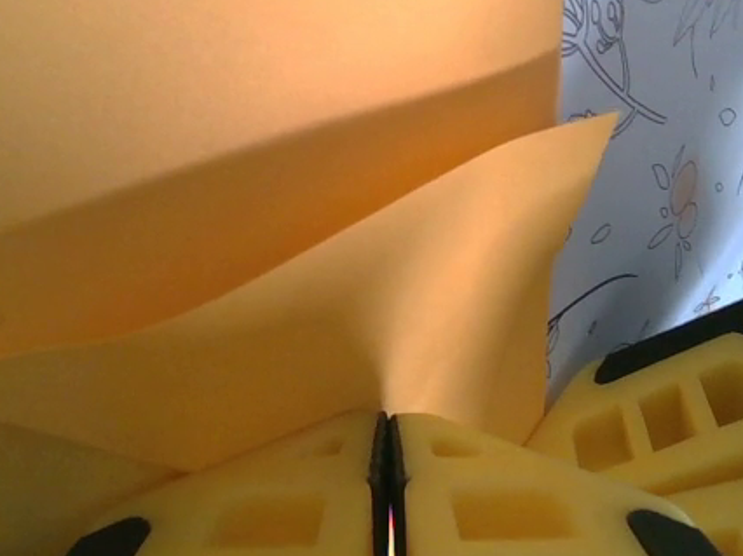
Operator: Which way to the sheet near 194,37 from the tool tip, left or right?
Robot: left
